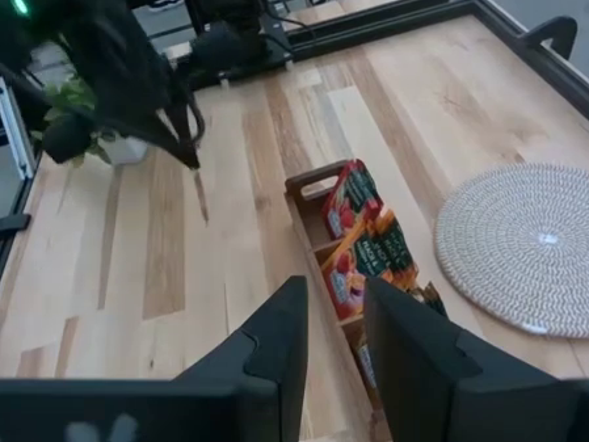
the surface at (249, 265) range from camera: 0.45 meters
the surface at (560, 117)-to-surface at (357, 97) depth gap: 0.10 meters
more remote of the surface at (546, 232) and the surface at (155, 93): the surface at (546, 232)
